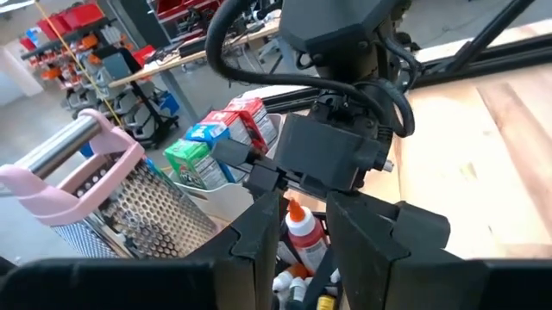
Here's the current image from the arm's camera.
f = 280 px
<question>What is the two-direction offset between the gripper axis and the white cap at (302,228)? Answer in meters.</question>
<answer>right by 0.013, down by 0.102</answer>
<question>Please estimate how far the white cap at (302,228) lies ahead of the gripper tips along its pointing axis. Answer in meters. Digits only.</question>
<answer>0.135</answer>
